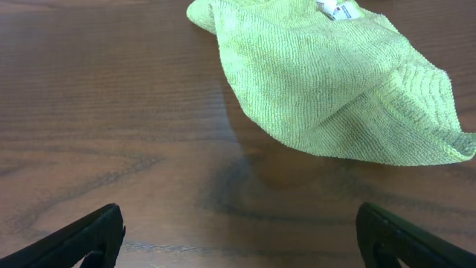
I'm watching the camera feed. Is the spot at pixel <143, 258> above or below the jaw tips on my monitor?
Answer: below
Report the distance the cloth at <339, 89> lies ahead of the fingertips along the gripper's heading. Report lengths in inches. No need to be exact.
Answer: 3 inches
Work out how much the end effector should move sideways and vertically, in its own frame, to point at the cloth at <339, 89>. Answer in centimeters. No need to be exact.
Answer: 7 centimeters to the right / 3 centimeters up
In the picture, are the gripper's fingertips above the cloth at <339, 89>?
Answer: no
